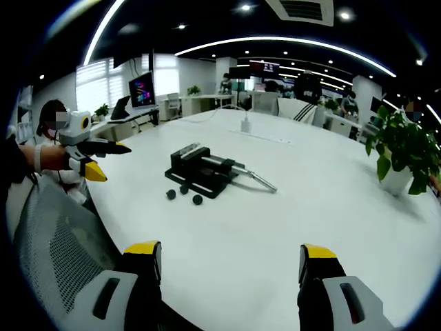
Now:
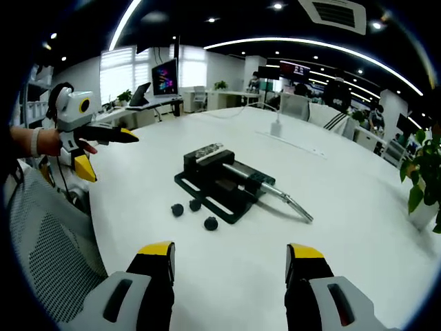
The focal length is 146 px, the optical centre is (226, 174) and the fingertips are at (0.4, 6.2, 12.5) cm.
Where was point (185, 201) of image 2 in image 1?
[176, 187]
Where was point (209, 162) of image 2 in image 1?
[190, 157]
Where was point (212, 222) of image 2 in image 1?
[198, 198]
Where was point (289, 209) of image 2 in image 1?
[256, 184]
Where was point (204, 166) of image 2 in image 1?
[187, 160]
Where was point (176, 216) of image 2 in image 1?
[170, 199]
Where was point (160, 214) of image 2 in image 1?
[157, 199]
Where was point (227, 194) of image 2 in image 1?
[207, 179]
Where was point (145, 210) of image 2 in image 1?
[145, 199]
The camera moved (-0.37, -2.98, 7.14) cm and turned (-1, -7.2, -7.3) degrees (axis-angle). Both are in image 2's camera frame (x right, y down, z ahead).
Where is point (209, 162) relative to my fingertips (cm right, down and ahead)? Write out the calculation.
In image 1: (190, 157)
Lens distortion: too large to triangulate
Estimated depth ≈ 24.6 cm
Right of the camera ≈ -3.0 cm
Down from the camera ≈ -2.1 cm
From the fingertips = (right, down, depth) − fingertips = (-3.0, -2.1, 24.6) − (0.4, 6.2, 12.5) = (-3.4, -8.3, 12.1) cm
Between the fingers? no
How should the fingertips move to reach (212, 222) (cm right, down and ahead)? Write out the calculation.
In image 1: (198, 198)
Lens distortion: small
Without the rotation = (198, 198) rotated by (1, 7.2, 7.3) degrees = (214, 192)
Shift in y = 192 − 222 = -30 px
Pixels from centre = 192 − 174 = 18 px
Depth = (focal length × move down − pixels from centre × move ahead) ÷ shift = (146 × (-2.98) − 18 × 7.14) ÷ (-30) = (-435.08 − 128.52) ÷ (-30) = -563.6 ÷ (-30) = 18.8 cm
Right of the camera ≈ -1.9 cm
Down from the camera ≈ 6.4 cm
From the fingertips = (right, down, depth) − fingertips = (-1.9, 6.4, 18.8) − (0.4, 6.2, 12.5) = (-2.3, 0.2, 6.3) cm
Between the fingers? no
